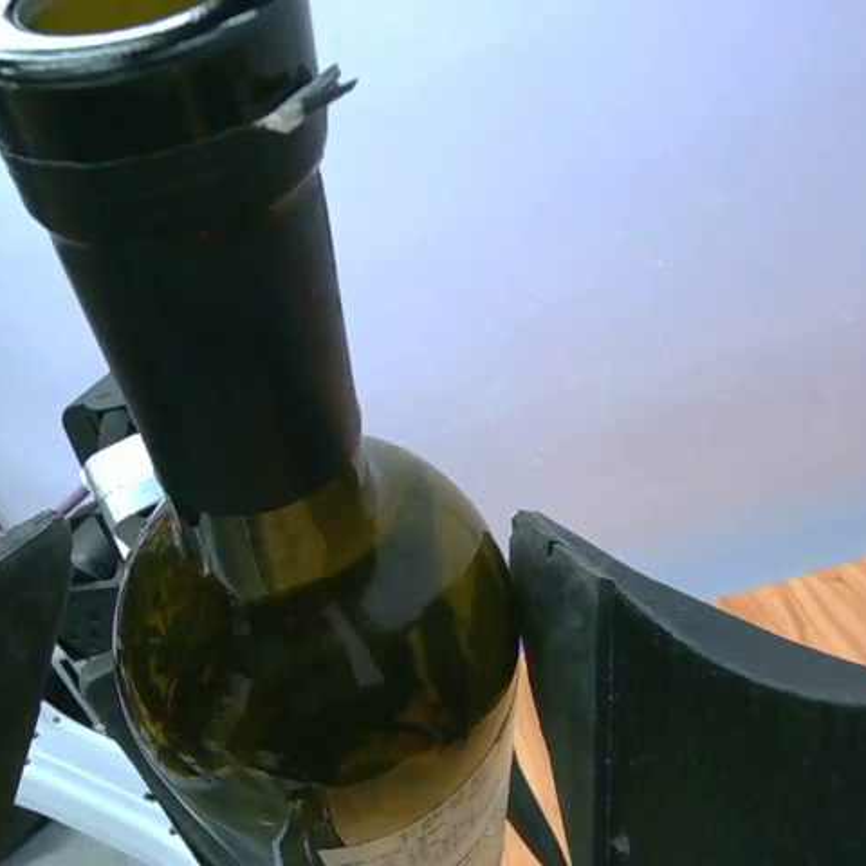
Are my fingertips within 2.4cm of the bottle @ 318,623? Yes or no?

No

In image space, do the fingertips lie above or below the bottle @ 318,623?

Above

